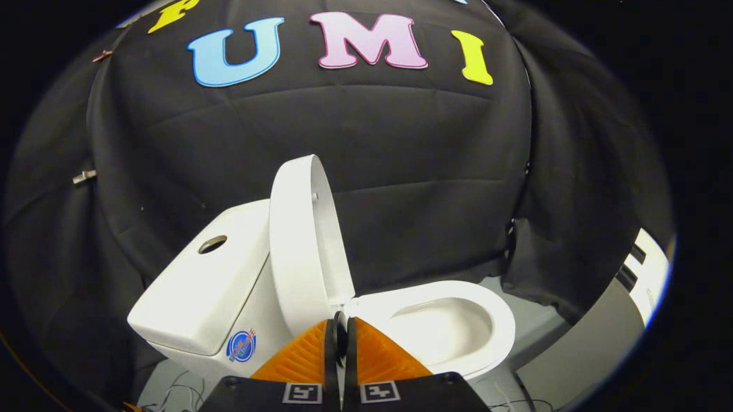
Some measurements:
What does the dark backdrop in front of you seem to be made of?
Black fabric
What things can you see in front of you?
Toilet, colourful letters, dark backdrop, cables, gripper fingers
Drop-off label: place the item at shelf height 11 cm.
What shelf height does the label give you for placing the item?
11 cm
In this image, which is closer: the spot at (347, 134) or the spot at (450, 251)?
The spot at (347, 134) is nearer the lens.
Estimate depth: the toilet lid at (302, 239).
Approximately 5.5in.
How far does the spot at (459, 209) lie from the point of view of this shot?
Estimated at 35.1in.
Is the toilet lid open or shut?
Open
